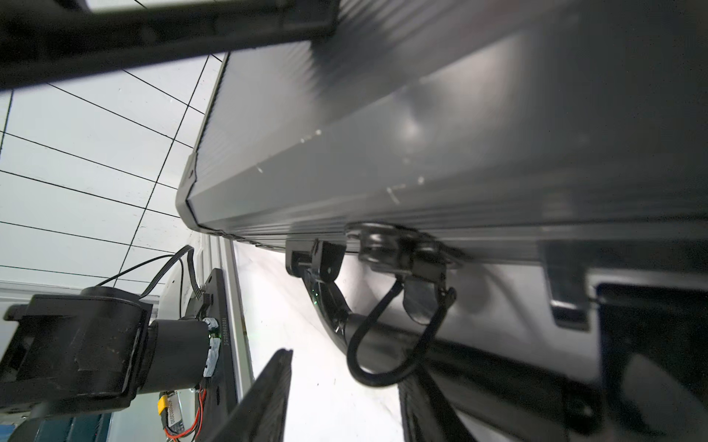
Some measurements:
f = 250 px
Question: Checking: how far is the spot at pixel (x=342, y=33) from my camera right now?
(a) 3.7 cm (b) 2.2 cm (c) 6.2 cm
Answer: (c)

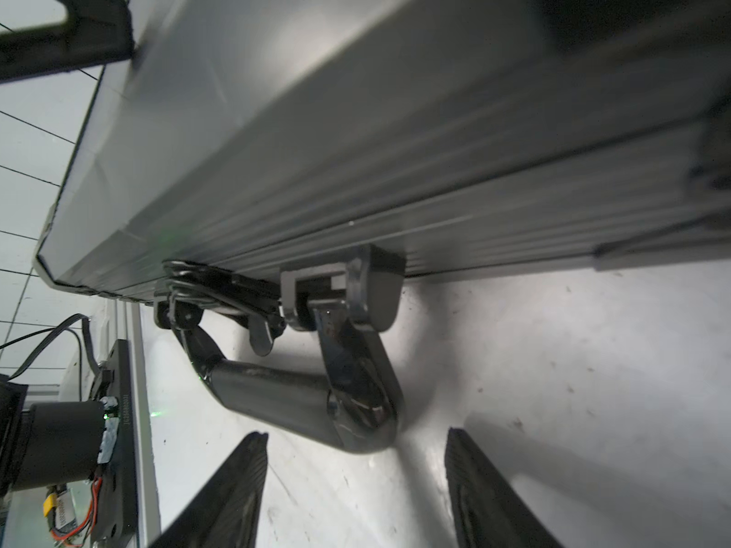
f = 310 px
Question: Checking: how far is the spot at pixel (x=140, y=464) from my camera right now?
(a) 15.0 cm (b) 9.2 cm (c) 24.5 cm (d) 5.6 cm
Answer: (c)

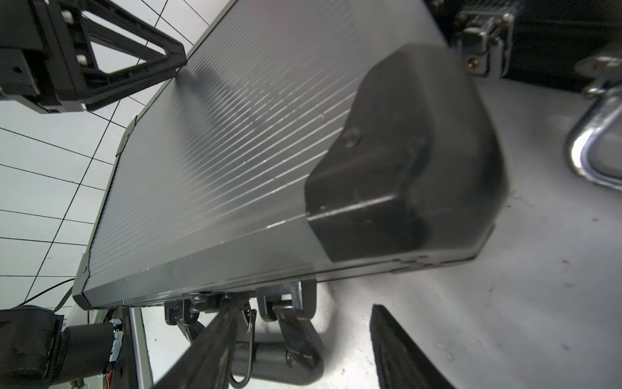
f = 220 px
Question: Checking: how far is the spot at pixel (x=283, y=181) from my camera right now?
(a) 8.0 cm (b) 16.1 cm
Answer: (a)

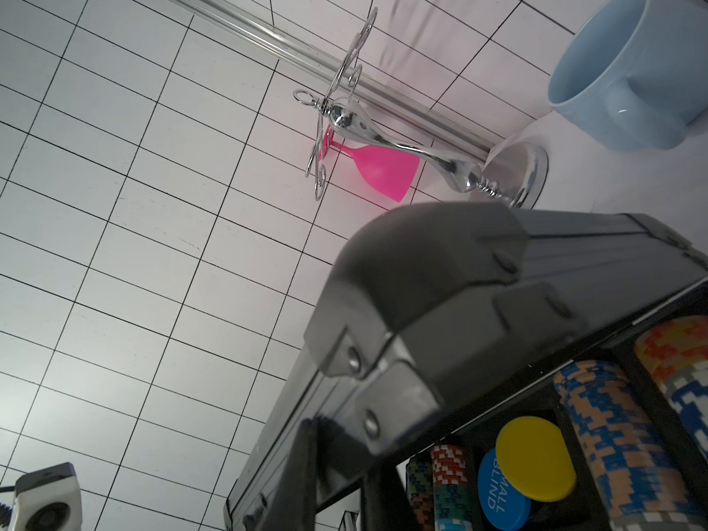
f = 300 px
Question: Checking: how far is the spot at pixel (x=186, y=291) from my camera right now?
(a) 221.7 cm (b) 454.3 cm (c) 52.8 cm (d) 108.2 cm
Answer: (c)

